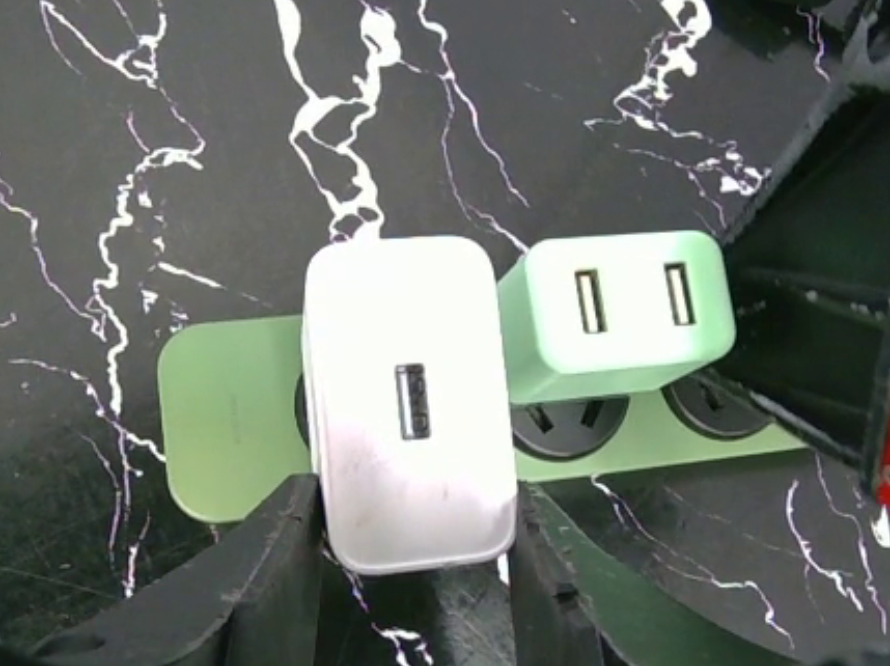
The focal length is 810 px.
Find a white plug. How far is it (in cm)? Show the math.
Pixel: (409, 407)
Edge pixels: (391, 240), (423, 568)
Span in pixels = sqrt((423 - 391)^2 + (568 - 240)^2) = 330 px
Actual span ≈ 5.3 cm
Depth = focal length * actual span / span in pixels = 810 * 5.3 / 330 = 13.0 cm
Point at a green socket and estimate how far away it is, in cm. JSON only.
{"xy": [231, 428], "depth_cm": 18.4}
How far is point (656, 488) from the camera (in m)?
0.228
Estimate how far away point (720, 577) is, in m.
0.225
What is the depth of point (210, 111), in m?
0.234
